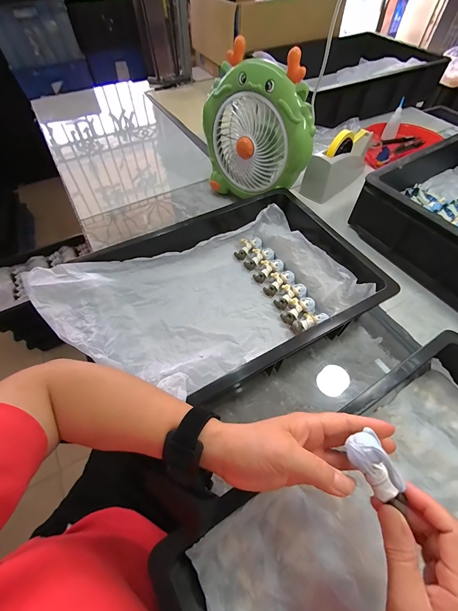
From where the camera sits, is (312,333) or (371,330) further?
(371,330)

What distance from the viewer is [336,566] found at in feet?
0.884

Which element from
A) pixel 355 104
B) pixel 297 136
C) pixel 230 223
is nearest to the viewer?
pixel 297 136

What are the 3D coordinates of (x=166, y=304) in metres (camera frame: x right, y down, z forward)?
(-0.113, -0.003, 0.470)

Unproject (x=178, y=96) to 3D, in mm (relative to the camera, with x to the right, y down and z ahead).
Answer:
(-236, -983, 1233)

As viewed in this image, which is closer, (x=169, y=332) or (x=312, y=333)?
(x=312, y=333)

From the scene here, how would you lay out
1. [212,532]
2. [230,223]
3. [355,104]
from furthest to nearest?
[355,104] → [230,223] → [212,532]

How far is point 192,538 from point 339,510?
17.2 centimetres

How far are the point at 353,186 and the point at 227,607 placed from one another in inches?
31.92

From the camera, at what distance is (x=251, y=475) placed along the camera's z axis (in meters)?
0.226

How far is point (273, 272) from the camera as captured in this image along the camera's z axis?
1.643 ft

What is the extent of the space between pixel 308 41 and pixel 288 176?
0.943 m

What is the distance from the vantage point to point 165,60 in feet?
3.669

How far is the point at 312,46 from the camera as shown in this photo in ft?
3.458

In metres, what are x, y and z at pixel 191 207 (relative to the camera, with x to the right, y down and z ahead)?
(-0.098, -0.256, 0.684)

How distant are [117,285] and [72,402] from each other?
0.233 m

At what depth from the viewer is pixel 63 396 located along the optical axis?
25.6 cm

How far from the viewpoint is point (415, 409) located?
362 millimetres

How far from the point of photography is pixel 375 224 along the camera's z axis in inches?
21.37

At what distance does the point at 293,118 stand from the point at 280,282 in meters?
0.285

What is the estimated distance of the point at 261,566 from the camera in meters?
0.272

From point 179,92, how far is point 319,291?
127.7 cm
